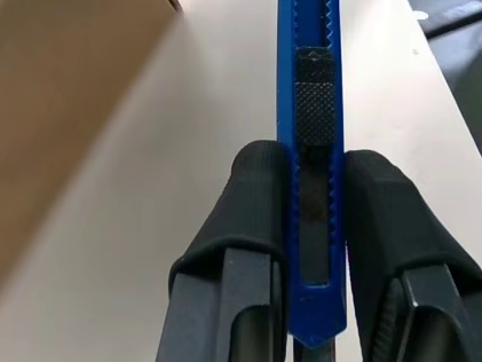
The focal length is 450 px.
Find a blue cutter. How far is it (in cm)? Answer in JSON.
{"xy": [309, 38], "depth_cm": 10.9}
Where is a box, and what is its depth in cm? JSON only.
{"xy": [7, 96], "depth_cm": 14.5}
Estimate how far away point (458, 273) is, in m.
0.062
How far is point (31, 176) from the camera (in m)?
0.165
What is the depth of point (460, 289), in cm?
6.3
